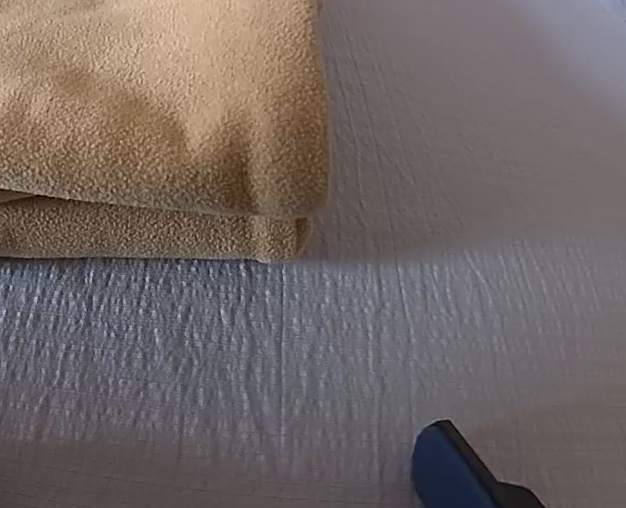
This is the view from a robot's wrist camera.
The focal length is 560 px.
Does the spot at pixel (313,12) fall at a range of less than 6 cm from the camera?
no

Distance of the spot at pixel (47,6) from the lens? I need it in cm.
Somewhere near 13.3 cm.

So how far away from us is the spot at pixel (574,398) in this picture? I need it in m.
Approximately 0.137 m.

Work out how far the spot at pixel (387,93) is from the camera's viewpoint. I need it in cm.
I'd estimate 20.6 cm.

